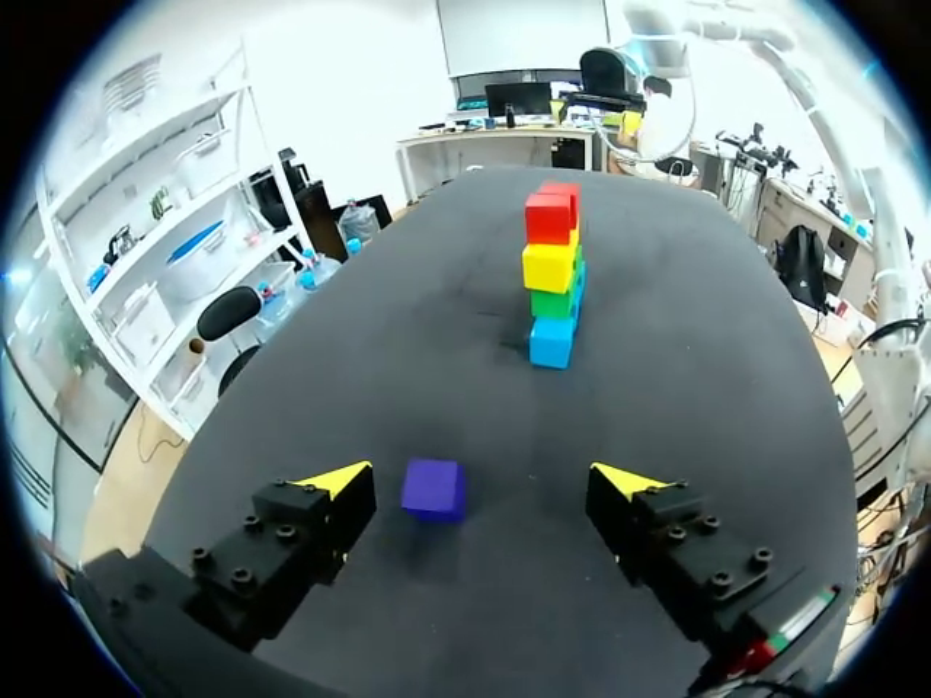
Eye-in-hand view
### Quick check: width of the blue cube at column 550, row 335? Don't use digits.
thirty-three millimetres

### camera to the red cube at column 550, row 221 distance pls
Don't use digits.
one hundred ninety-four millimetres

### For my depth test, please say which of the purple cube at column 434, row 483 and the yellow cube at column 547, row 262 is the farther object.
the yellow cube

